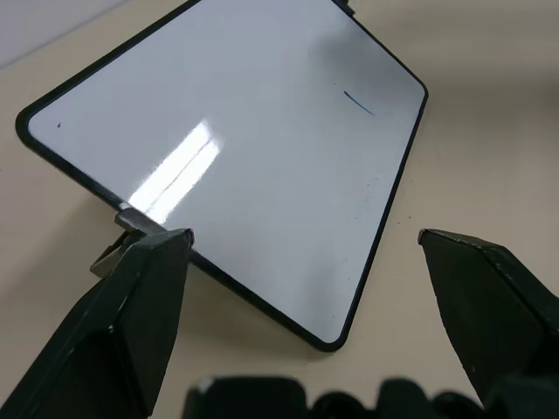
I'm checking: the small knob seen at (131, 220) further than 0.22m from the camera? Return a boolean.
false

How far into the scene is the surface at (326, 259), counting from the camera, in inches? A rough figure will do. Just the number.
8

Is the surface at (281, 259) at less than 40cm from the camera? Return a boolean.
true

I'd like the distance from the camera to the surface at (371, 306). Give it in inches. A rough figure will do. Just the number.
8

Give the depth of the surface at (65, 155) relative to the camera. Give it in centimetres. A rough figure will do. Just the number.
15

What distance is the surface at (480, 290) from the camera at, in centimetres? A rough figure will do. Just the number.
7

